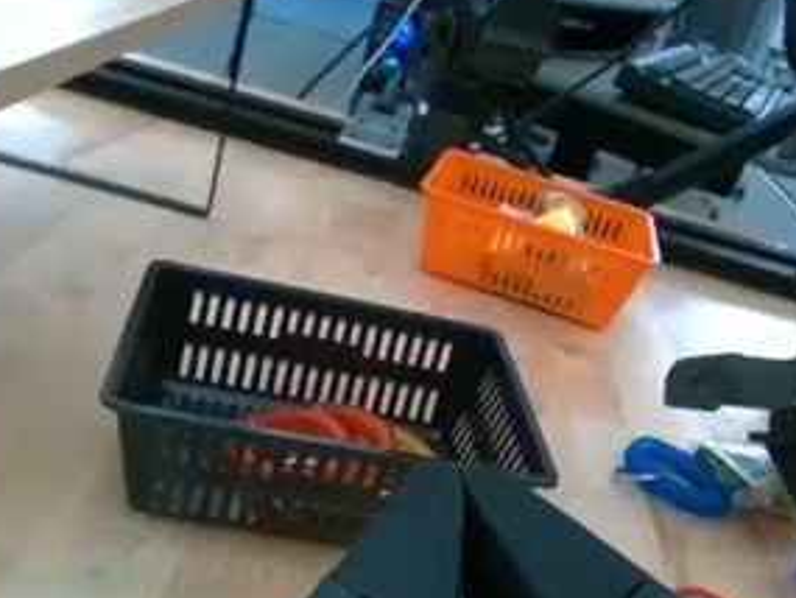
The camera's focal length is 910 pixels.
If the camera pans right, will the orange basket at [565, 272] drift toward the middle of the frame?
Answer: Yes.
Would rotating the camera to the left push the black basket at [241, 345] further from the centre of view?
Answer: No.
